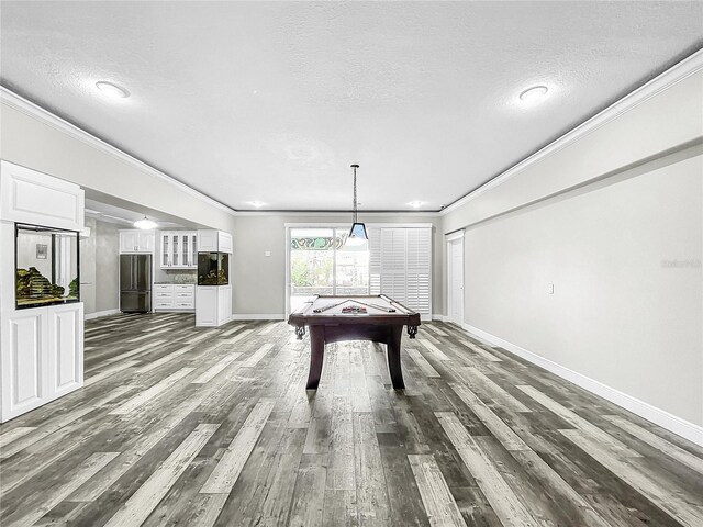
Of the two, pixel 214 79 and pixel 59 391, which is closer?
pixel 214 79

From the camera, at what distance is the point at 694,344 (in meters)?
2.60

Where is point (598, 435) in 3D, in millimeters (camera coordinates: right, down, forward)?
(1806, 1259, 2637)

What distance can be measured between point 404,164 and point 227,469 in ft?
12.8

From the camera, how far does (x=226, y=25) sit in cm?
208

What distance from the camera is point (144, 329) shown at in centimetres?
717

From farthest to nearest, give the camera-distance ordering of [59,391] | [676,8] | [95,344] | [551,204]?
[95,344], [551,204], [59,391], [676,8]

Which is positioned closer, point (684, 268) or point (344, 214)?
point (684, 268)

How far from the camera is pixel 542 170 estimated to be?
429 cm

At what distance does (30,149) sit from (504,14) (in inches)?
148

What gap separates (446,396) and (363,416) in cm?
93

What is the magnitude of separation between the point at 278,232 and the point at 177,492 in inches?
271

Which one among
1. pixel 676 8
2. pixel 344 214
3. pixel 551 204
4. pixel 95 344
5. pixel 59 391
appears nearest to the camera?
pixel 676 8

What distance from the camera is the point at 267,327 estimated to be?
7.45 m

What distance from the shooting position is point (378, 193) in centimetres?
651

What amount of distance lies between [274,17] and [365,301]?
12.3 feet

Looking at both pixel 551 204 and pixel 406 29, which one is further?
pixel 551 204

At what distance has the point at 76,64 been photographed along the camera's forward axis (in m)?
2.47

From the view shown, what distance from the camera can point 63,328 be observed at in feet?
11.3

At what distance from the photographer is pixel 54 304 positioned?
3.38m

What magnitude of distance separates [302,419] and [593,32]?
3.29m

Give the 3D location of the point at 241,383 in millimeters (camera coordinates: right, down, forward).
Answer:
(-1167, 1272, 3807)

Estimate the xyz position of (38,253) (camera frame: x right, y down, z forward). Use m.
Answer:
(-2.84, -0.09, 3.28)
